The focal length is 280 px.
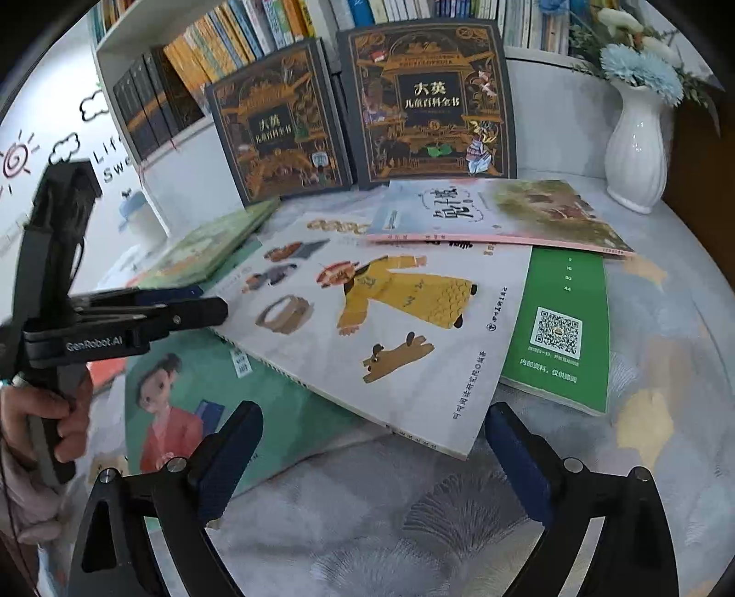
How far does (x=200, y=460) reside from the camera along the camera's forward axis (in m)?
0.067

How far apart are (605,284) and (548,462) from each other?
151 millimetres

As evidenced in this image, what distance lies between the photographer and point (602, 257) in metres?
0.160

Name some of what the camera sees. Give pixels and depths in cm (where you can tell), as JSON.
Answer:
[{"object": "green back cover", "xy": [561, 331], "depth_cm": 12.7}, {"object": "wall", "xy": [55, 133]}]

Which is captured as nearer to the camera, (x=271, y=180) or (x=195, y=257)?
(x=195, y=257)

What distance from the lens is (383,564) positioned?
80mm

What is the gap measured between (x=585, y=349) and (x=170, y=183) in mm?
672

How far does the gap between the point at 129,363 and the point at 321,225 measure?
0.777ft

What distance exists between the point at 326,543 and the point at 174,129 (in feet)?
2.116

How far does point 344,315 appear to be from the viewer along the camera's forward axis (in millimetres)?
165

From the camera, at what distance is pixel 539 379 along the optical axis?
114 millimetres

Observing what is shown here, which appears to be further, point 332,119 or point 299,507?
point 332,119

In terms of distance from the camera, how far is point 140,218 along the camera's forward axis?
40.9cm

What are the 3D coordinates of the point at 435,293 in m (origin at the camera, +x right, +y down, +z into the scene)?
(0.038, -0.017, 0.161)

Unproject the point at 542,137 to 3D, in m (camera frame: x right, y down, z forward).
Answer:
(0.239, -0.257, 0.272)

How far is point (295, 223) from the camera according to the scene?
28.3 cm

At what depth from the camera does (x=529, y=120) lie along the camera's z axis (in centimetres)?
26.0

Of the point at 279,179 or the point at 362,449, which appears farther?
the point at 279,179
